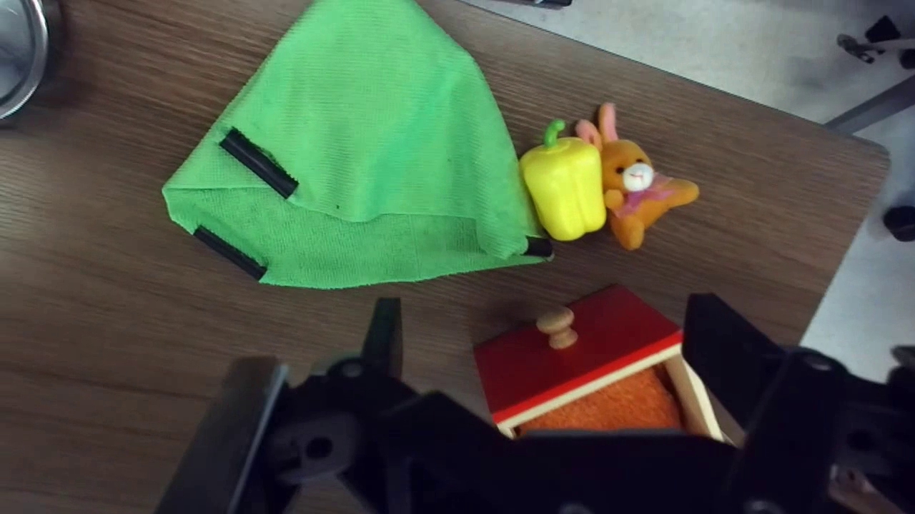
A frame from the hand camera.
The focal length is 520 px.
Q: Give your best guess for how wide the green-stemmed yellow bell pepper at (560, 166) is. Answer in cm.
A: 4.2 centimeters
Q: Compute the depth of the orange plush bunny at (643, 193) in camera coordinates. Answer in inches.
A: 12.3 inches
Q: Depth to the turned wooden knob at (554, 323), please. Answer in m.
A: 0.306 meters
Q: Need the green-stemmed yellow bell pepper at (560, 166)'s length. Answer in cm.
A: 6.6 centimeters
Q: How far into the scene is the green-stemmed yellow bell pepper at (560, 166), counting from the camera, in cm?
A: 29.5 centimeters
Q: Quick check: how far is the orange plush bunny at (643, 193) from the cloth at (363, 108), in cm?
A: 17.2 centimeters
